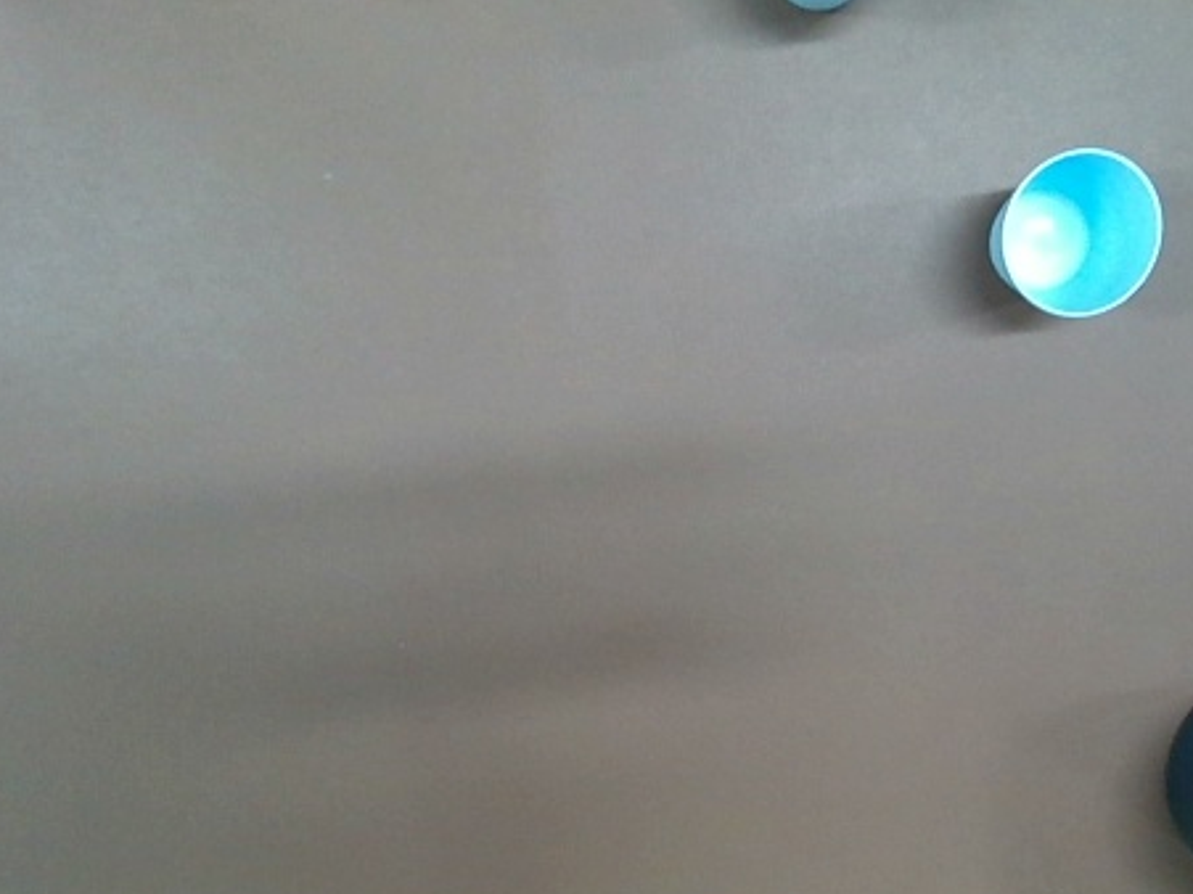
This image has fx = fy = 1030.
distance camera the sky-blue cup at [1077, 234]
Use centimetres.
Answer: 54.8 cm or so.
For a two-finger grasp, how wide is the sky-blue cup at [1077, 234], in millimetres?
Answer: Approximately 84 mm.
